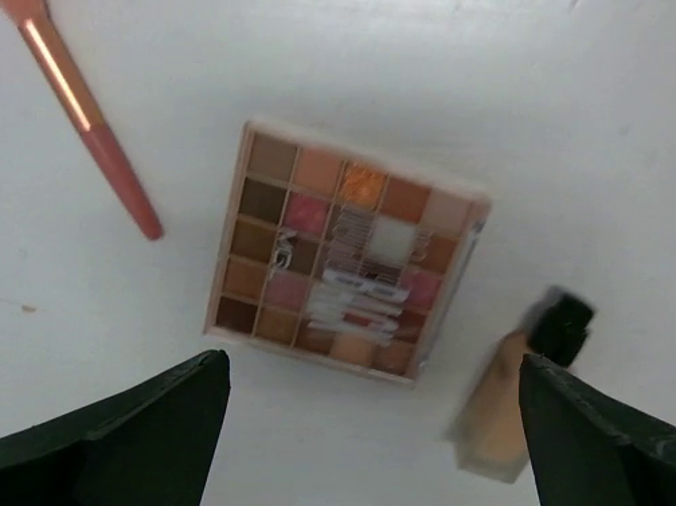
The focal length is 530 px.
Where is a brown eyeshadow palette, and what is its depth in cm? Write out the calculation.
Location: (348, 248)
Opposite edges: (226, 223), (455, 288)
Size in the image = sqrt((455 - 226)**2 + (288 - 223)**2) = 238 px
Real size ~ 10.6 cm
Depth = focal length * real size / size in the image = 530 * 10.6 / 238 = 23.6 cm
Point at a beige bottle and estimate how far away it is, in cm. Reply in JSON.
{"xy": [488, 436], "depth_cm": 25.3}
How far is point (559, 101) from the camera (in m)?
0.212
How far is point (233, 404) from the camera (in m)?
0.279
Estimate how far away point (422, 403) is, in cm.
28.0
